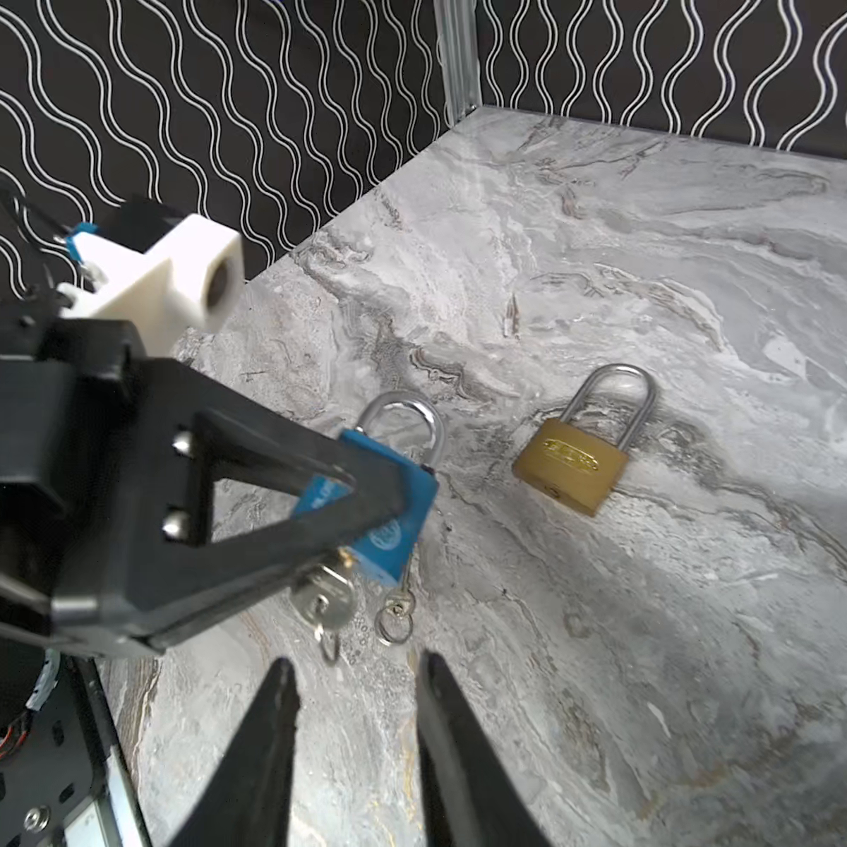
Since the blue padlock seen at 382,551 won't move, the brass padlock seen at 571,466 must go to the left in the image to meet it.
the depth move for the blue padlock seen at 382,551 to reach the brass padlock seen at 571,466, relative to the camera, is farther
